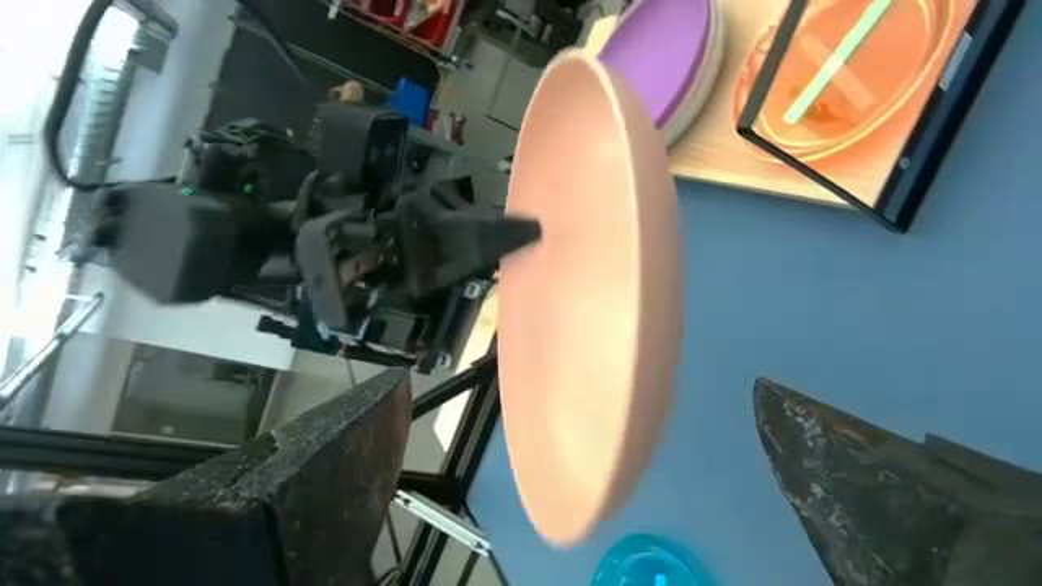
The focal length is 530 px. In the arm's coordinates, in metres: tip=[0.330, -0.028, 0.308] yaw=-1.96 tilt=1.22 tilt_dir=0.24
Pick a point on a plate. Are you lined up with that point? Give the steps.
Plate: at (603, 279)
Where the gripper would land, going straight down: right of the picture
Gap right in the picture ≈ -0.080 m
Gap up in the picture ≈ 0.092 m
Picture right, in the arm's axes = (cos(yaw), sin(yaw)) = (cos(-1.96), sin(-1.96)) = (-0.379, -0.925)
Picture up, in the arm's axes = (-sin(yaw), cos(yaw)) = (0.925, -0.379)
Move = gap right × picture right + gap up × picture up = -0.080 × (-0.379, -0.925) + 0.092 × (0.925, -0.379) = (0.115, 0.039) m
Target = tip + move = (0.330, -0.028) + (0.115, 0.039) = (0.445, 0.011) m
Length of the move = √(0.115² + 0.039²) = 0.121 m
Lined up (within 0.02 m)? 0.121 ≥ 0.02, so no
